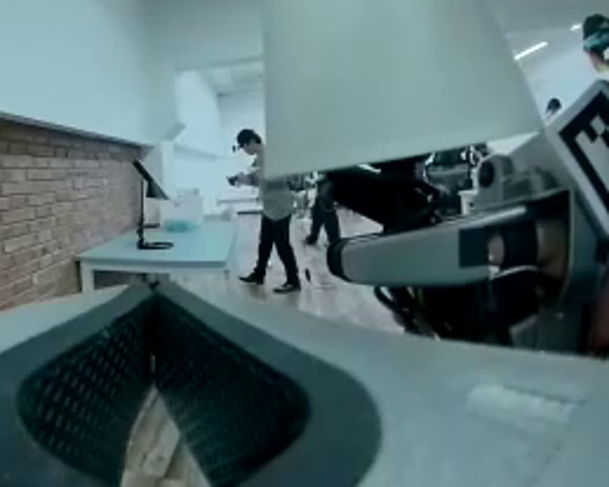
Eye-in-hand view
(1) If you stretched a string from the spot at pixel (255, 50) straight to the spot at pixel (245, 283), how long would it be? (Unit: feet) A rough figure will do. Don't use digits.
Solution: Seven feet
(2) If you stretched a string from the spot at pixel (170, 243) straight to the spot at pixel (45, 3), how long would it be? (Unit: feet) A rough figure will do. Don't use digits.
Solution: Five feet
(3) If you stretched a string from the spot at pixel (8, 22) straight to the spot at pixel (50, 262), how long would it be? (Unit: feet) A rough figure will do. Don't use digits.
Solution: Four feet
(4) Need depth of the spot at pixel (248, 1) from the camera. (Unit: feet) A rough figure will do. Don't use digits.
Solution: Eight feet
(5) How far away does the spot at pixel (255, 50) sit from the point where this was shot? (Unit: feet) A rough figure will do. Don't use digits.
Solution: Nine feet
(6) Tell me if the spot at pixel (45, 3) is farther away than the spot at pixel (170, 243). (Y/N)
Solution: N
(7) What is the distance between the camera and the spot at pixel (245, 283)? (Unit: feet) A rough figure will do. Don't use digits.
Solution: Twelve feet
